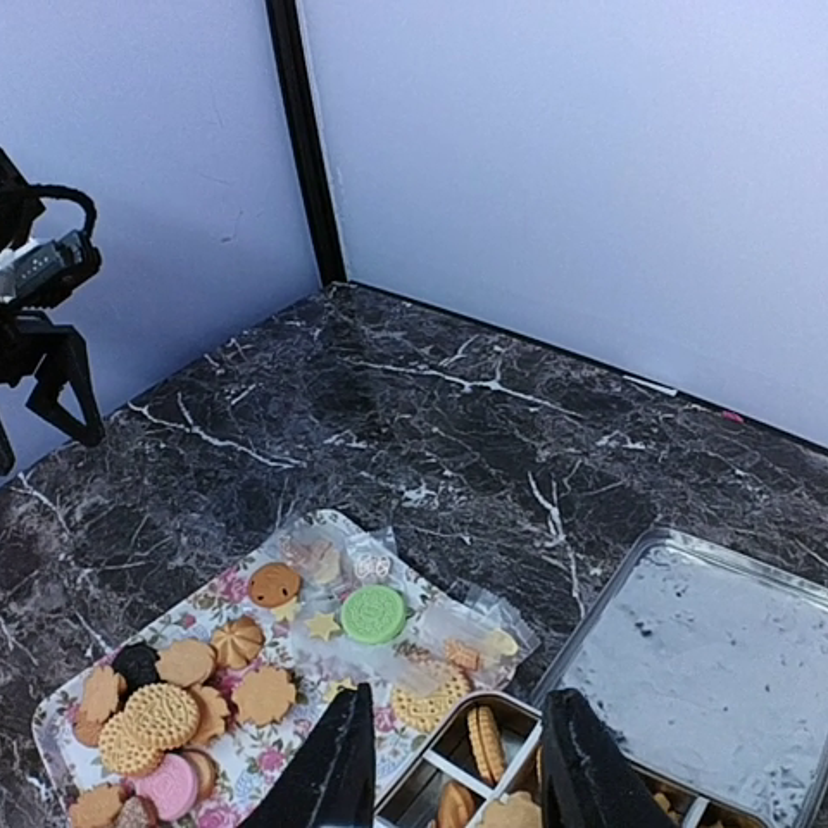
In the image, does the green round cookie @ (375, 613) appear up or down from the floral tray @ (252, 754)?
up
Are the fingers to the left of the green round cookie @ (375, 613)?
no
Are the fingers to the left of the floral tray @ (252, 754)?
no
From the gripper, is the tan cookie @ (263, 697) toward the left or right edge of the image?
left
